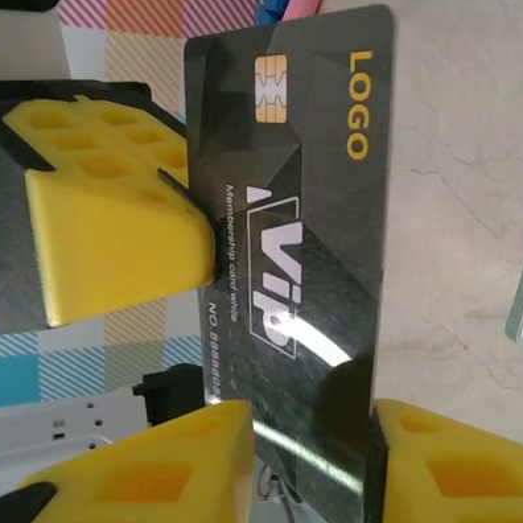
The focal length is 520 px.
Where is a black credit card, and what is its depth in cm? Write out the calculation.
Position in the image: (293, 176)
Edges: (289, 21), (289, 488)
Apparent size = 488 − 21 = 467 px
Real size ≈ 8.5 cm
Distance = focal length × real size ÷ apparent size = 520 × 8.5 ÷ 467 = 9.5 cm
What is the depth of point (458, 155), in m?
0.29
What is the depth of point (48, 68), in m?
0.15
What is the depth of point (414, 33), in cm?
32.9
